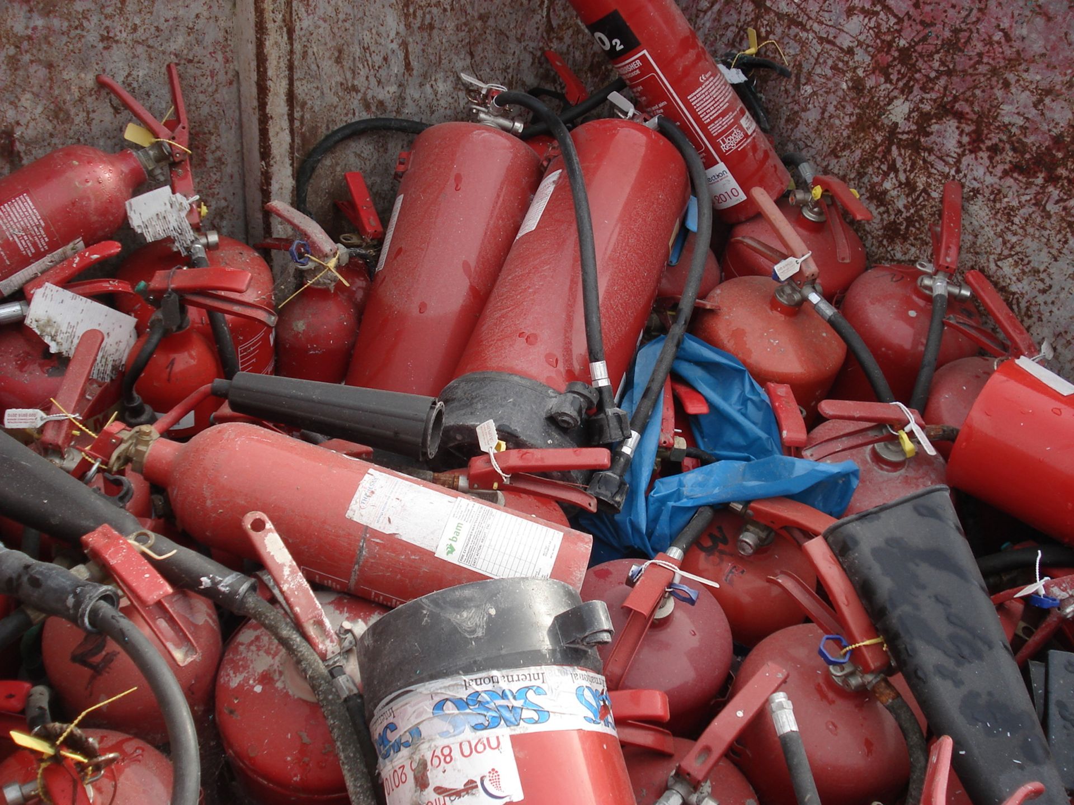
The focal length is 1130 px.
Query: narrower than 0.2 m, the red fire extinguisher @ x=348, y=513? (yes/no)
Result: yes
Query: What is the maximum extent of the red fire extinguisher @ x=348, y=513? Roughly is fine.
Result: 0.5 m
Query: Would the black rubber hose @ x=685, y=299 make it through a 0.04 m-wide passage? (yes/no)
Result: yes
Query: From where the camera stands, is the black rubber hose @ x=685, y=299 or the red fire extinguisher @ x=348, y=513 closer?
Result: the red fire extinguisher
